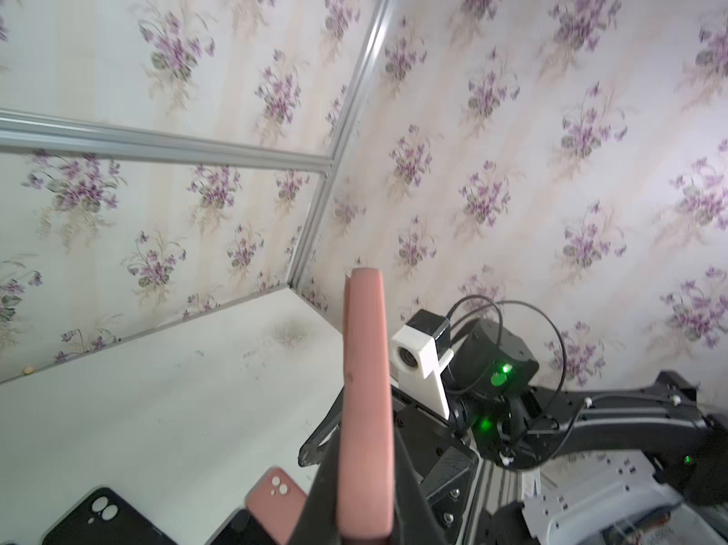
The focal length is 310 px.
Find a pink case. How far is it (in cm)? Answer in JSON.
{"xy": [364, 509], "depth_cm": 6.1}
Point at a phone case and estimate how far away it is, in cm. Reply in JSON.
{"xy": [276, 499], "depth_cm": 49.9}
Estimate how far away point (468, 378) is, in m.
0.317
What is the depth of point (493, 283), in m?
0.768
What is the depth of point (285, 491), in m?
0.515
